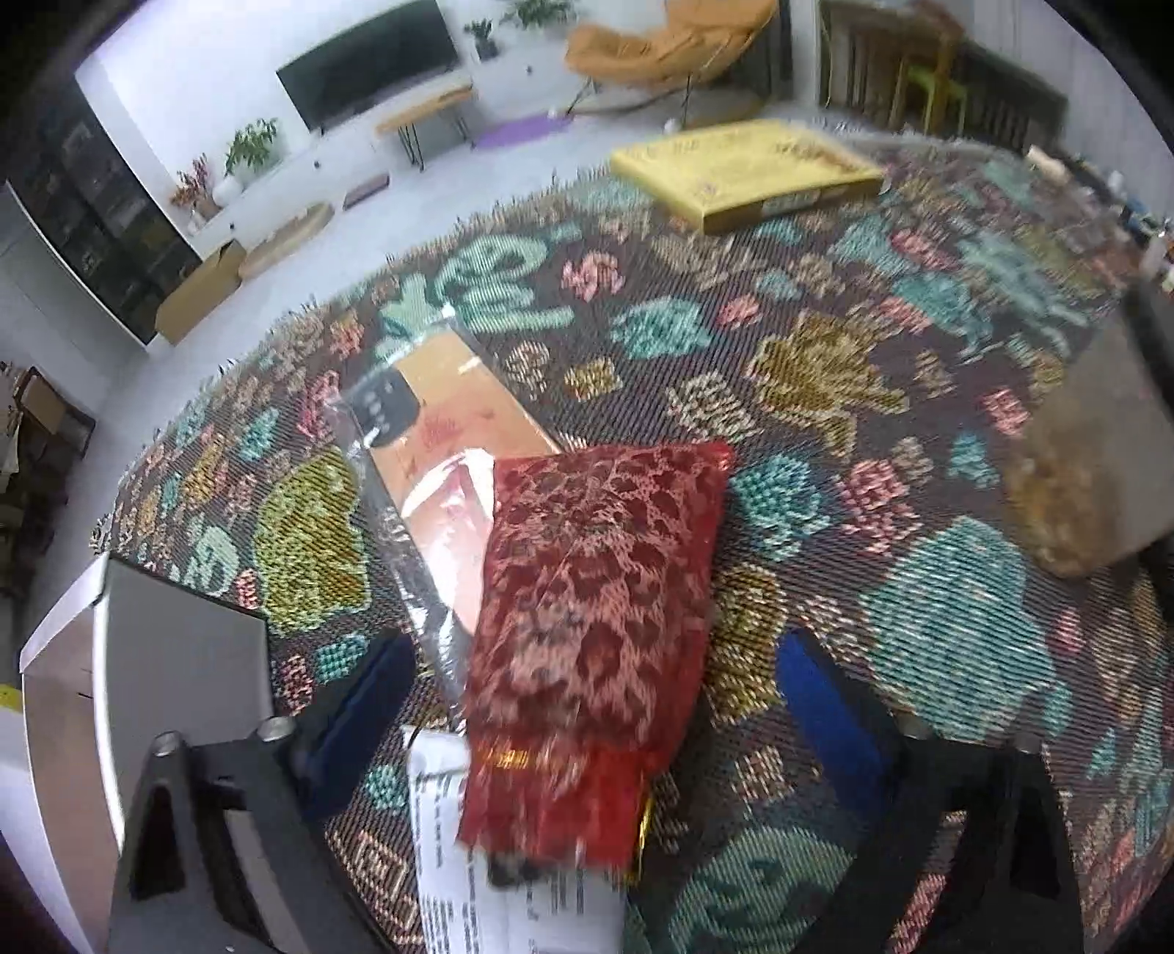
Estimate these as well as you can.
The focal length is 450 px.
Compare the depth of the patterned cloth at (870, 352) and the red leopard-print pouch at (593, 624). Which is farther? the patterned cloth
How wide do my fingers need to spread to hold the red leopard-print pouch at (593, 624)? roughly 63 mm
